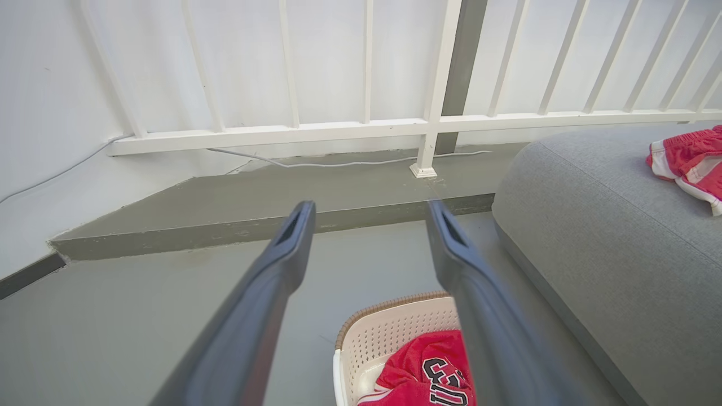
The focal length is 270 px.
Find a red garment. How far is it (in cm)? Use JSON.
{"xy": [425, 378], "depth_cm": 44.7}
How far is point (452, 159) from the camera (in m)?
1.001
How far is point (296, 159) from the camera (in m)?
0.996
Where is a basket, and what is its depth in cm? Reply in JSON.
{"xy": [390, 323], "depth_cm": 47.1}
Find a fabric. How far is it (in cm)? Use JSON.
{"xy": [615, 235], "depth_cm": 40.5}
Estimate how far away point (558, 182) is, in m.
0.502
